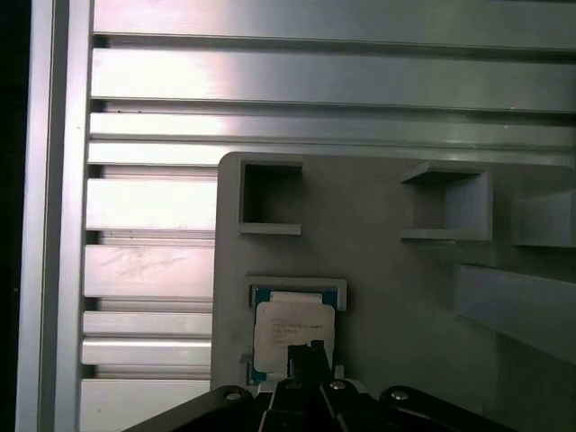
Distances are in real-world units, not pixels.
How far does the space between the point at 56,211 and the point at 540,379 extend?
0.307 metres

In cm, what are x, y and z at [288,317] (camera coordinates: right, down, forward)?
(0.1, 5.3, 19.3)

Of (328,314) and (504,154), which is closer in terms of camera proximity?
(328,314)

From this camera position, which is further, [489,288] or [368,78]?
[368,78]

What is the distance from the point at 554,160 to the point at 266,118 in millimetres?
183

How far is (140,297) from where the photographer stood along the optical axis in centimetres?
21.3

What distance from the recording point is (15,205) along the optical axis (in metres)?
0.217

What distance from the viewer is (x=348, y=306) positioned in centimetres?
20.8

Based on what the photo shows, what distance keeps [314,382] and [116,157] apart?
0.570ft

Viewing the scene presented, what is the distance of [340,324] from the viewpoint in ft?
0.683

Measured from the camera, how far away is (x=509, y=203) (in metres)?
0.213

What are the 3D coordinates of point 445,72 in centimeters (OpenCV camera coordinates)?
(9.9, -9.2, 22.2)

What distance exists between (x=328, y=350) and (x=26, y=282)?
0.595ft

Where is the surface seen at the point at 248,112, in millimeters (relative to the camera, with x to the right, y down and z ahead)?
(-23, -65, 219)

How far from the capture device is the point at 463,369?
0.688 feet

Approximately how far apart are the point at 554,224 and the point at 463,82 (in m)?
0.101

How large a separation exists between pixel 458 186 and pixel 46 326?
0.825 feet

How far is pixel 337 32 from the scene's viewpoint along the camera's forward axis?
22.0cm

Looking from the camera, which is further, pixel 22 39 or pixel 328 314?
pixel 22 39

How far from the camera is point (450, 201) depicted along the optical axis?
204 mm

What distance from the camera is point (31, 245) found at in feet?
0.692
